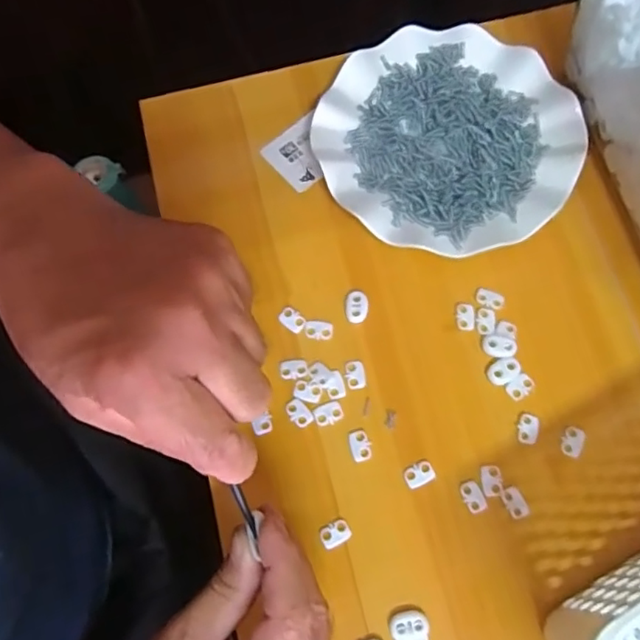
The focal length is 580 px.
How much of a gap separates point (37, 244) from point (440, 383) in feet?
0.847

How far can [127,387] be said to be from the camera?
0.191m

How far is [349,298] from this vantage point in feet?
1.300

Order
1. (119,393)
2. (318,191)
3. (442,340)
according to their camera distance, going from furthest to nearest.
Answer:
(318,191)
(442,340)
(119,393)

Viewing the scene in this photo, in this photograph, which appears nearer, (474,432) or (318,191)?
(474,432)

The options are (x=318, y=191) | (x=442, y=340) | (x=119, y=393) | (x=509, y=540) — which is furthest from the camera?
(x=318, y=191)

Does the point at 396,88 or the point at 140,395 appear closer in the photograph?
the point at 140,395

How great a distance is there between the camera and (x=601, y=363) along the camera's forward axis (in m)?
0.383

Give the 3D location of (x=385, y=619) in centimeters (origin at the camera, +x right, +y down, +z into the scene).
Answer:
(3.8, 17.6, 33.6)

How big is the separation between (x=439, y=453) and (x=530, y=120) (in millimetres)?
253

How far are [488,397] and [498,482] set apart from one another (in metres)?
0.054

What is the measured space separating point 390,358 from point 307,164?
163mm

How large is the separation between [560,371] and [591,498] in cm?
8.1

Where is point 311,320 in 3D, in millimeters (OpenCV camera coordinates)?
(-6, 0, 395)

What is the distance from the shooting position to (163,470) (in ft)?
1.568

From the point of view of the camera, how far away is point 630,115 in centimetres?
37.1

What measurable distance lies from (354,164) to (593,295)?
0.190 m

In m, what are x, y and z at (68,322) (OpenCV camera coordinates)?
(-0.086, 0.001, 0.197)

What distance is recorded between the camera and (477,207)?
0.401m

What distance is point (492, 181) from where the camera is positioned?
40.9cm

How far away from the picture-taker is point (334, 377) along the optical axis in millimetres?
382

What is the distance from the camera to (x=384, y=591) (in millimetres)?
343

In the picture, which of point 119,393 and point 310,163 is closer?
point 119,393
